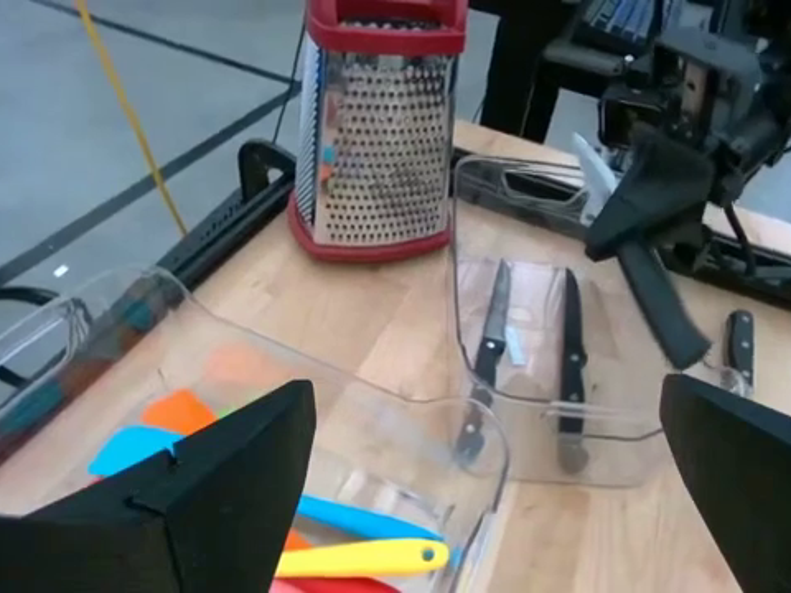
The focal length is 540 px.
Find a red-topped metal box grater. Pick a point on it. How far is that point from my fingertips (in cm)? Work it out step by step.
Where the fingertips would meet: pixel (484, 395), depth ~ 11.0 cm
Red-topped metal box grater: pixel (384, 43), depth ~ 37.1 cm
Ahead = object depth - fingertip depth = 37.1 - 11.0 = 26.1 cm
Right of the fingertips ~ -4.5 cm
Down from the fingertips ~ -19.9 cm
Straight-line distance = sqrt(ahead**2 + right**2 + down**2) = sqrt(26.1**2 + (-4.5)**2 + (-19.9)**2) = 33.1 cm
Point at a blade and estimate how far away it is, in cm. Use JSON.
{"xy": [501, 287], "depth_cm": 49.5}
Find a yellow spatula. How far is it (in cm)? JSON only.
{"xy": [384, 557], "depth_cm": 27.0}
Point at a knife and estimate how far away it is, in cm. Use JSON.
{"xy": [493, 340], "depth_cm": 44.2}
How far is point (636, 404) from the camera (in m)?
0.422
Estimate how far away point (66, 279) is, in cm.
160.5
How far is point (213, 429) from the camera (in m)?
0.082
